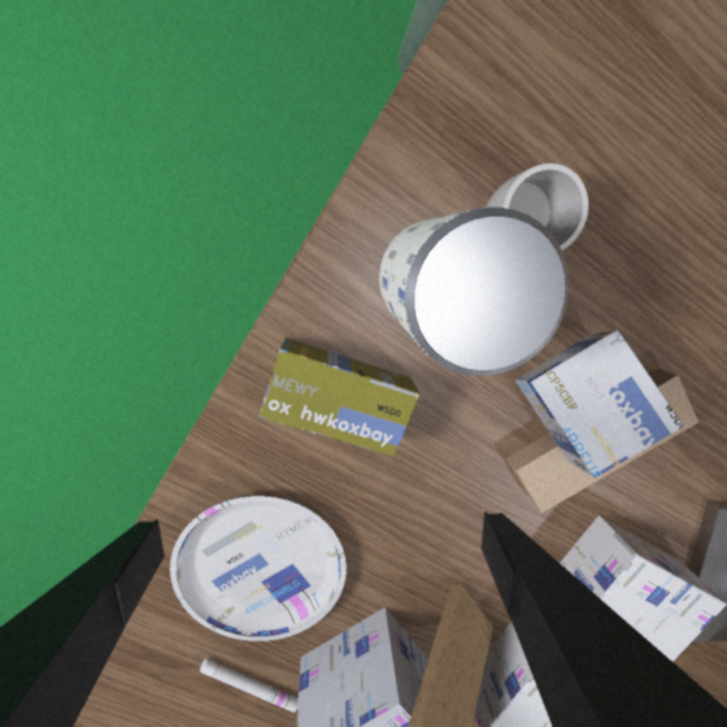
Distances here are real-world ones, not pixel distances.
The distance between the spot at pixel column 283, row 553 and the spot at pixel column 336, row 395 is 6.0 inches.
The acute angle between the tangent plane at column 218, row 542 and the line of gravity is 90°.
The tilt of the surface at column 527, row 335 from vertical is 90°.
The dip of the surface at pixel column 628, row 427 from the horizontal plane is 20°.
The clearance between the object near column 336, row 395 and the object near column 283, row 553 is 2.6 inches.
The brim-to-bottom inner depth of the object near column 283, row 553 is 0.4 inches.
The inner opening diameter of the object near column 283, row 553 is 4.9 inches.
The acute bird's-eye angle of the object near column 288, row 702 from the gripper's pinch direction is 36°.
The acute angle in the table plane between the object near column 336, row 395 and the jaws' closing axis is 20°.
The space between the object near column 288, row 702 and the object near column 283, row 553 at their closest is 1.5 inches.
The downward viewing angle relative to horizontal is 74°.
